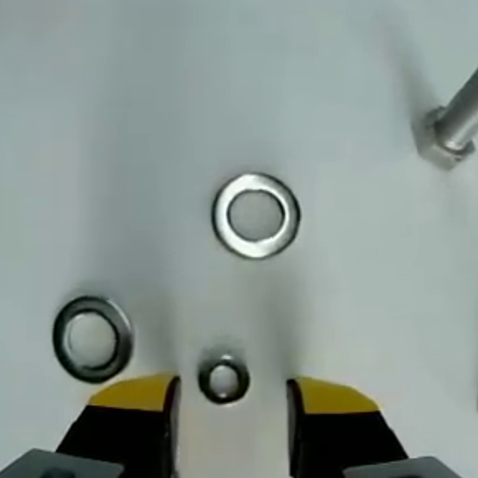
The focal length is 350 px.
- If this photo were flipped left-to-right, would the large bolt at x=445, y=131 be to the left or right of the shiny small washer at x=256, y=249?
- Left
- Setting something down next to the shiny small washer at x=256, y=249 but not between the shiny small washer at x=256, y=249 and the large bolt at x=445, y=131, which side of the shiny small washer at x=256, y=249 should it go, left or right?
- Left
